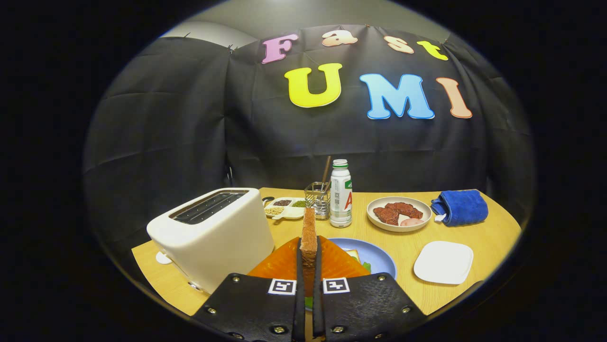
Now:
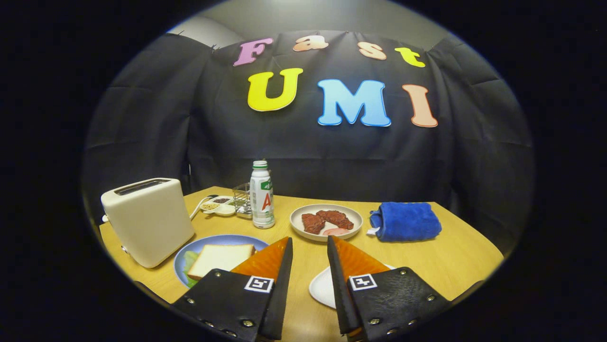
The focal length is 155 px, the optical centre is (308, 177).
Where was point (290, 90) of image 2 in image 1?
[334, 85]
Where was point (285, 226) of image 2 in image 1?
[362, 222]
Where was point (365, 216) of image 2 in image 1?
[429, 205]
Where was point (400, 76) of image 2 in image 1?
[431, 70]
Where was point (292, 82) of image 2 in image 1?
[334, 77]
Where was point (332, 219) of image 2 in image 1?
[403, 211]
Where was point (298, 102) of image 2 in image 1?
[343, 97]
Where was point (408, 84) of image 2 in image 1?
[440, 77]
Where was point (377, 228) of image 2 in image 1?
[443, 215]
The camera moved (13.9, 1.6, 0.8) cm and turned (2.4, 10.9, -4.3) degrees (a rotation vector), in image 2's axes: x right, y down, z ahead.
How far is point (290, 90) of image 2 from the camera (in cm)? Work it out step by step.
Match in image 1: (334, 85)
Lens distortion: too large to triangulate
Depth by eye ≈ 71.5 cm
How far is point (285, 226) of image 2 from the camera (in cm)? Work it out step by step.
Match in image 1: (362, 222)
Lens distortion: too large to triangulate
Depth by eye ≈ 44.2 cm
